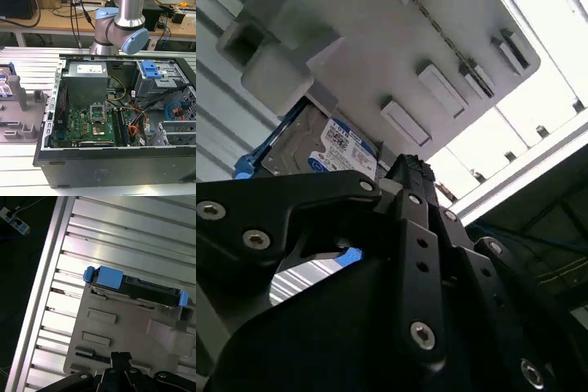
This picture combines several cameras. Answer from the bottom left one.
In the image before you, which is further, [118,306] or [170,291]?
[118,306]

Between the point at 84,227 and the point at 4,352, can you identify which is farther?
the point at 4,352

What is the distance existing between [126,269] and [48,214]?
1.072m

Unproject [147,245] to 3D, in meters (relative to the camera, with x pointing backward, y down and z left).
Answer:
(-0.343, -0.101, -0.101)

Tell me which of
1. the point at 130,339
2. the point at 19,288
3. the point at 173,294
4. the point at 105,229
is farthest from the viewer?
the point at 19,288

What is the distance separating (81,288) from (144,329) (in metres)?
0.150

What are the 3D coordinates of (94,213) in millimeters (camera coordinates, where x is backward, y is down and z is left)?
(-352, -166, 6)

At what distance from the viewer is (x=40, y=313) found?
0.349m

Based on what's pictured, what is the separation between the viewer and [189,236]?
33.6 centimetres

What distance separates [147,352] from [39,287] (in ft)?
0.822

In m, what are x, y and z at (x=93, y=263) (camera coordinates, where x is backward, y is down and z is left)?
(-0.348, -0.063, 0.009)

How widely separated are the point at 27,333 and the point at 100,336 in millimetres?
150

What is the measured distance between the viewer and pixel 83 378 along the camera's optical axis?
0.108 metres

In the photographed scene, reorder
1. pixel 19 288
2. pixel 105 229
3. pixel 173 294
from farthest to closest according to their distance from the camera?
pixel 19 288 > pixel 105 229 > pixel 173 294

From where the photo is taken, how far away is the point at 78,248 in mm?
351

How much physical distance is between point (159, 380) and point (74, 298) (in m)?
0.262

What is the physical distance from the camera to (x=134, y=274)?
34.3 centimetres

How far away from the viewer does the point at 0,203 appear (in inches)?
47.20

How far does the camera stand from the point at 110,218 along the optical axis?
350 mm

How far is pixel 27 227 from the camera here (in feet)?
3.892

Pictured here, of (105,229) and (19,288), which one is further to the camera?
(19,288)

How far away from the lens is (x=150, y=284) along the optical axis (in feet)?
0.616

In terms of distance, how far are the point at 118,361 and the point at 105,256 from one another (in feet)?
0.823
